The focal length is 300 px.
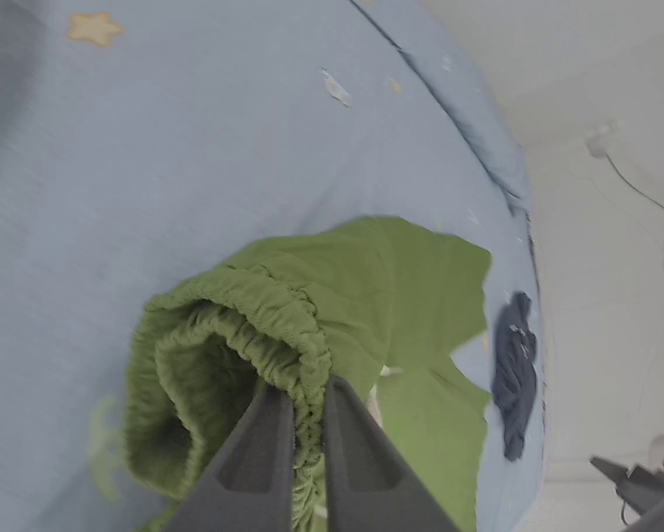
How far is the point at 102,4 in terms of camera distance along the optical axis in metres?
0.12

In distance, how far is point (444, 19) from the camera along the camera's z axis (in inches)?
45.57

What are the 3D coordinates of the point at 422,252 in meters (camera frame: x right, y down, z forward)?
(0.095, -0.013, 0.314)

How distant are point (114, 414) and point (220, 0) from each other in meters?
0.31

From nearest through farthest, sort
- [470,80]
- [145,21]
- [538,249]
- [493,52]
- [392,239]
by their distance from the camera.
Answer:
[145,21], [392,239], [470,80], [538,249], [493,52]

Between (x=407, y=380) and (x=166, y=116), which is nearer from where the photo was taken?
(x=166, y=116)

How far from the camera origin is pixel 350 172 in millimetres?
281

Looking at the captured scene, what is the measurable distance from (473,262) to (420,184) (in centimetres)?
14.1

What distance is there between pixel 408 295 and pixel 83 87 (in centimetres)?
29.5

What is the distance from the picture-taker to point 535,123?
4.501ft

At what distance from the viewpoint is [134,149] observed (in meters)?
0.13

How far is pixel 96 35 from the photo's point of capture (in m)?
0.12

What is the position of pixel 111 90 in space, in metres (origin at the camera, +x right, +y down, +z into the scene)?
(-0.123, -0.095, 0.124)

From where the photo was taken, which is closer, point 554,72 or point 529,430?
point 529,430

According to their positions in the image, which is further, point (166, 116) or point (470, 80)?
point (470, 80)

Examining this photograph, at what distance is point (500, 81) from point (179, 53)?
6.279 feet

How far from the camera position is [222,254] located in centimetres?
16.9

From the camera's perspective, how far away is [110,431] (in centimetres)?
11.1

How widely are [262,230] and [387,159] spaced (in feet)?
0.70

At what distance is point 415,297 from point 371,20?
1.623ft

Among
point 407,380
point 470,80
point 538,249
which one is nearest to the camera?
point 407,380

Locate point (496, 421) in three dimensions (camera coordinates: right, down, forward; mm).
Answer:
(296, 286, 494)

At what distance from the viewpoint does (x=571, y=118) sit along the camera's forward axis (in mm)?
1216
